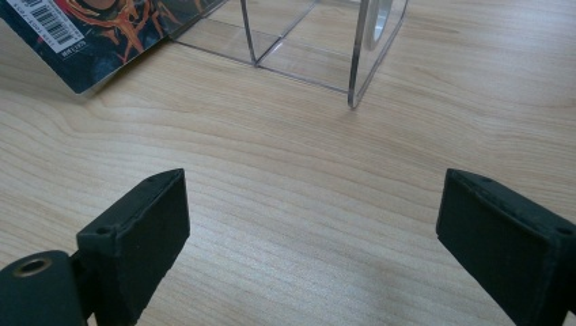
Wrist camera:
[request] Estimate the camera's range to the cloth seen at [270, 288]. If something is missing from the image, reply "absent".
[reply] absent
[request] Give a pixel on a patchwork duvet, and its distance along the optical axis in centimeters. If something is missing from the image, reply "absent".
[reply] absent
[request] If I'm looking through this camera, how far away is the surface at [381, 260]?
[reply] 13.4 cm
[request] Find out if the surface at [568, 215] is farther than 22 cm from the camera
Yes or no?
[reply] no
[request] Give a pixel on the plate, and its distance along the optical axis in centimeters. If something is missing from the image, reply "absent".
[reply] absent
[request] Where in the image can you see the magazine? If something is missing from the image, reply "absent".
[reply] [75, 34]
